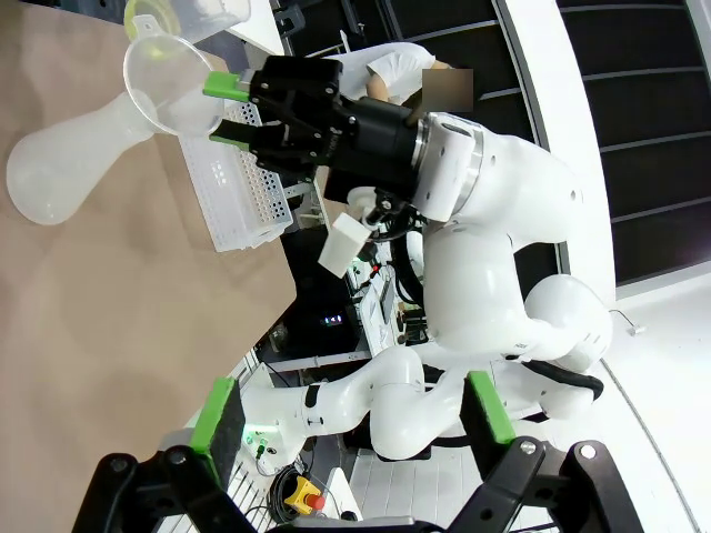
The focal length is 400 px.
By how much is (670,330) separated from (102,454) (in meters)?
4.788

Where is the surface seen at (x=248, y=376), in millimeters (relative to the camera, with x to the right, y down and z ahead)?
(-247, 238, 895)

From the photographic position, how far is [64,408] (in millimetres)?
308

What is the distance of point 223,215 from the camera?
27.54 inches

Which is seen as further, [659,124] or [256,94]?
[659,124]

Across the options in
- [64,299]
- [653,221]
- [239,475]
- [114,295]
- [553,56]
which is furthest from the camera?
[653,221]

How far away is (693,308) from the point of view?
348.4cm

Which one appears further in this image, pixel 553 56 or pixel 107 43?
pixel 553 56

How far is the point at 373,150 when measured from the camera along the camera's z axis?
29.6 centimetres

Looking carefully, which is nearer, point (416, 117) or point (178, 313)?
point (416, 117)

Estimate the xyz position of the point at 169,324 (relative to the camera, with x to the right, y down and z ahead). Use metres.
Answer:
(-0.249, 0.067, 0.501)

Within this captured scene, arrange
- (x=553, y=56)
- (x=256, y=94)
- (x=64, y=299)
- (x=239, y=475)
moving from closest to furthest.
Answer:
(x=256, y=94)
(x=64, y=299)
(x=239, y=475)
(x=553, y=56)

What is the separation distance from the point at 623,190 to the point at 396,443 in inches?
181.18

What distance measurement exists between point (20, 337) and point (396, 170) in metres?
0.368

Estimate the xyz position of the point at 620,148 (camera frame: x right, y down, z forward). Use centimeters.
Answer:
(302.3, -143.9, 371.9)

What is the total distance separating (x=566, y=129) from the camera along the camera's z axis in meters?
3.652

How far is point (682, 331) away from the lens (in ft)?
10.732

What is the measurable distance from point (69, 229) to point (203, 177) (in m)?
0.304

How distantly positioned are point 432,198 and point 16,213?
38.7cm

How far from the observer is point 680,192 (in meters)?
3.715

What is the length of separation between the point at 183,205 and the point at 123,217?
14.2 cm

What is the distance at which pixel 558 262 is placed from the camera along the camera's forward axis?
4.133 meters

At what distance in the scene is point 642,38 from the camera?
10.490 ft
